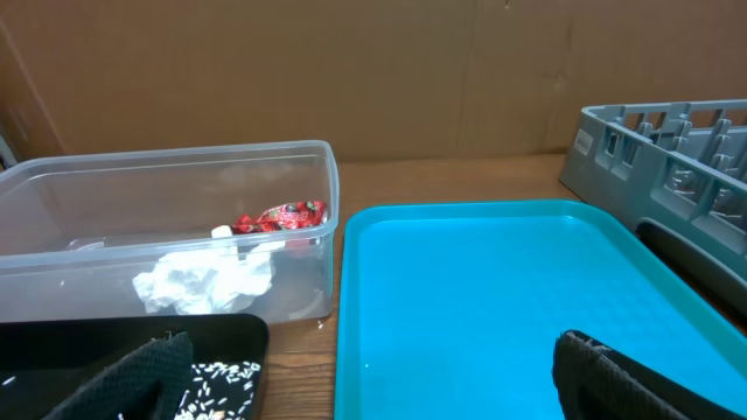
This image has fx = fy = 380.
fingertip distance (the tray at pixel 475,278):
29 centimetres
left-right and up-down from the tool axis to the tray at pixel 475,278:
10 centimetres right, then 15 centimetres down
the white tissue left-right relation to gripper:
Left
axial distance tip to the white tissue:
16 centimetres
